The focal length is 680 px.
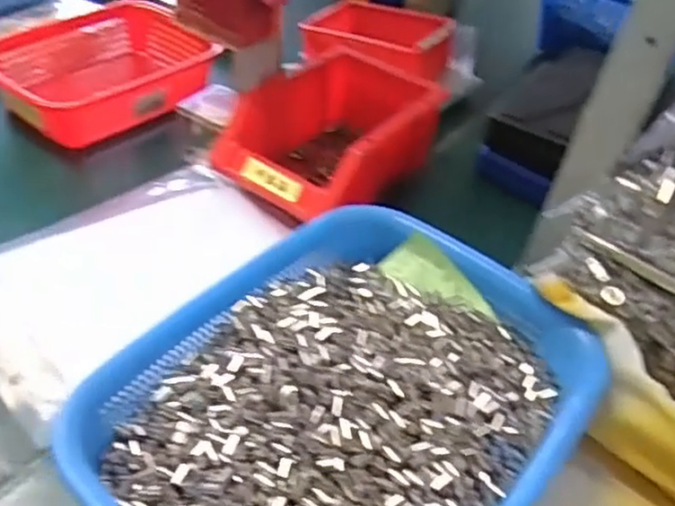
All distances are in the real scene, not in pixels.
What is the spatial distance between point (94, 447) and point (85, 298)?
154 millimetres

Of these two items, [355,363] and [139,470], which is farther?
[355,363]

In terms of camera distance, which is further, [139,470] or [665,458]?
[665,458]

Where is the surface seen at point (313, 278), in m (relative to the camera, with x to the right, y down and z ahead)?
(-0.016, 0.017, 0.452)

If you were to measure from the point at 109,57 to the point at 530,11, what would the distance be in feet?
1.65

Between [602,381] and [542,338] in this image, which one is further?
[542,338]

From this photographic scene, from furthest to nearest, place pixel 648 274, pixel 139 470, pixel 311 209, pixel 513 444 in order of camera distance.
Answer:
pixel 311 209
pixel 648 274
pixel 513 444
pixel 139 470

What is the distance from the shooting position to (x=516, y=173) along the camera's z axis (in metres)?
0.63

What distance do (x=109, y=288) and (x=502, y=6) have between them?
63.2 cm

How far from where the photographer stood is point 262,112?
1.897 feet

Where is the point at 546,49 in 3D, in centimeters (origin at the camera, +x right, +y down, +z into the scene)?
(25.6, -25.0, 87.1)

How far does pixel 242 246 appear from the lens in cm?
53.7

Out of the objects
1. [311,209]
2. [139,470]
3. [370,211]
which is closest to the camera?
[139,470]

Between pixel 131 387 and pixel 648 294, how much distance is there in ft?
1.00

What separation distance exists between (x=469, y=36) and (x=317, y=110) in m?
0.22

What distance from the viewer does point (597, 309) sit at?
0.41 m

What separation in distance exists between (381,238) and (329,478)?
19.2 cm

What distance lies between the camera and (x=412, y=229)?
47.5 centimetres

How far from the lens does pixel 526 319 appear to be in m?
0.45

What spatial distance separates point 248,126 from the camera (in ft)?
1.88

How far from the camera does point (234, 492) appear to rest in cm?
32.7

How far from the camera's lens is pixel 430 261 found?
47.4 centimetres

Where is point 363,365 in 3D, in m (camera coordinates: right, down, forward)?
(0.014, 0.064, 0.387)
